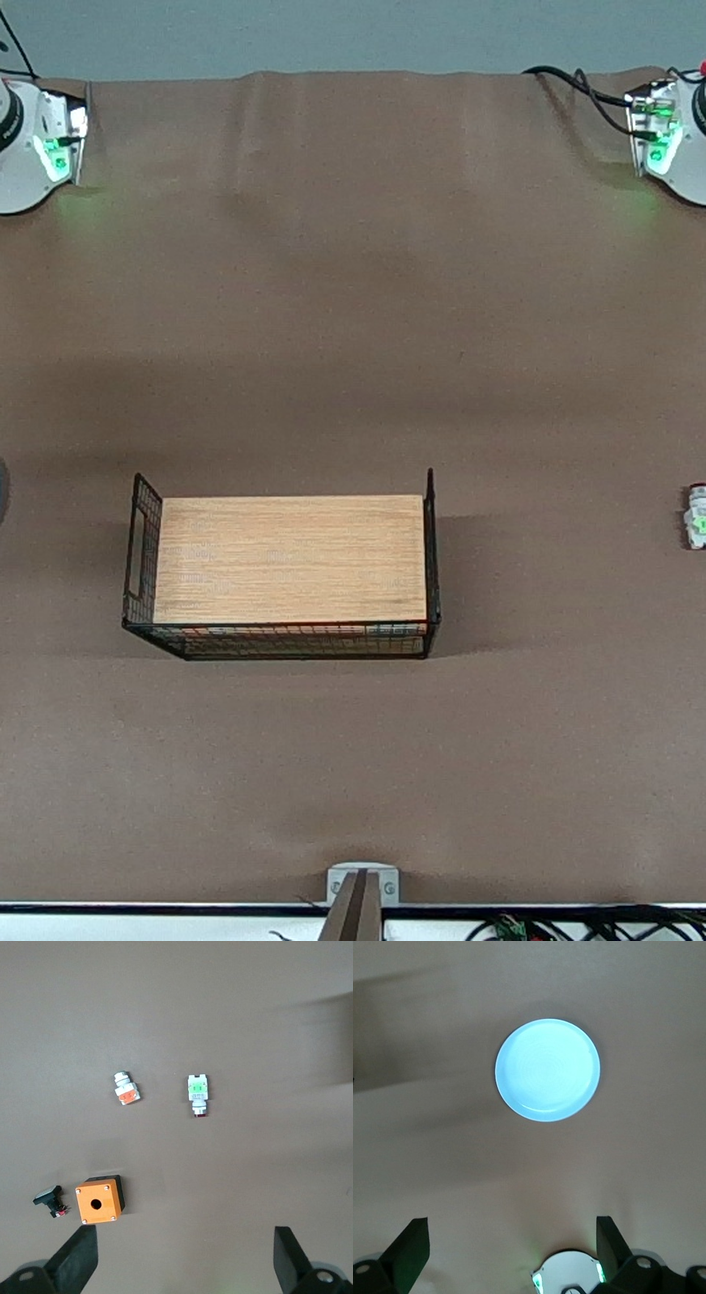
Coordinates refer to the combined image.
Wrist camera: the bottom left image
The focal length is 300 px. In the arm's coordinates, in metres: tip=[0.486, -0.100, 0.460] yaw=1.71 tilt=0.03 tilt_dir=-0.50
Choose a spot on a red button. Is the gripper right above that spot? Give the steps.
Red button: at (198, 1090)
Going straight down, the gripper lands at: (203, 1134)
Gap right in the image ~ -0.007 m
Gap up in the image ~ 0.092 m
Image right, in the arm's axes = (cos(yaw), sin(yaw)) = (cos(1.71), sin(1.71)) = (-0.139, 0.990)
Image up, in the arm's axes = (-sin(yaw), cos(yaw)) = (-0.990, -0.139)
Move = gap right * image right + gap up * image up = -0.007 * (-0.139, 0.990) + 0.092 * (-0.990, -0.139) = (-0.090, -0.020) m
Target = tip + move = (0.486, -0.100) + (-0.090, -0.020) = (0.396, -0.120) m
Length of the move = sqrt((-0.090)**2 + (-0.020)**2) = 0.092 m
Lined up (within 0.02 m)? 0.092 >= 0.02, so no
